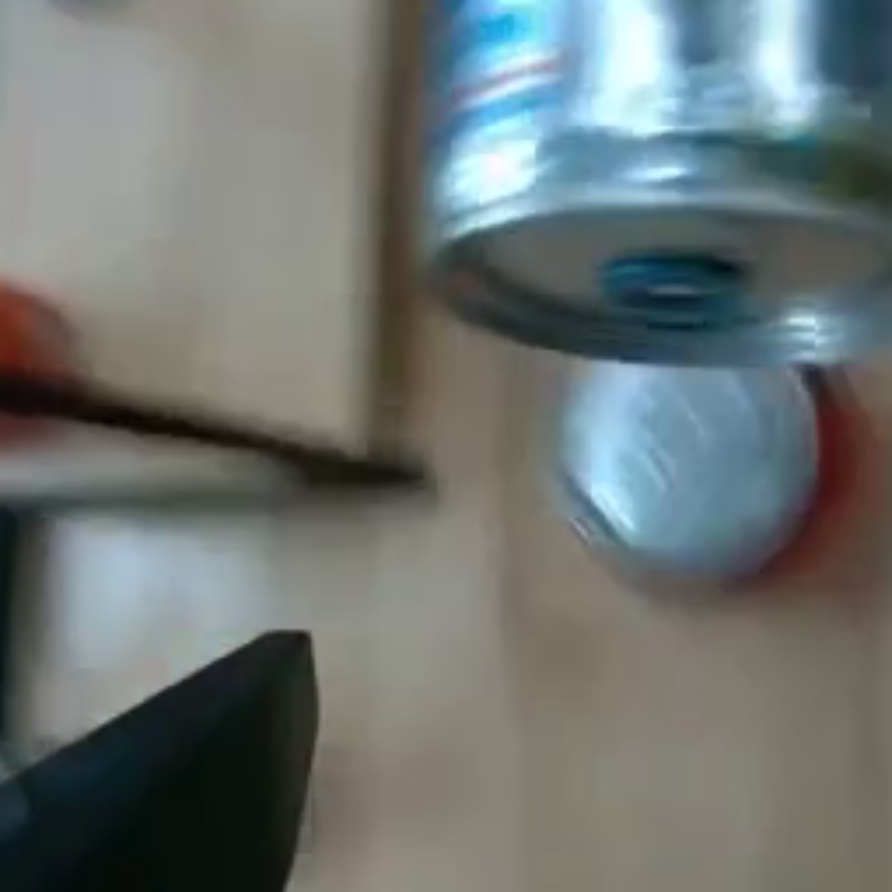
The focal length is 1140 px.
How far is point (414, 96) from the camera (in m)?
0.394
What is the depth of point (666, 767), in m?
0.341
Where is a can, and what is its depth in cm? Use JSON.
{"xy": [701, 446], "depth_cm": 22.0}
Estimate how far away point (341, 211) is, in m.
0.368
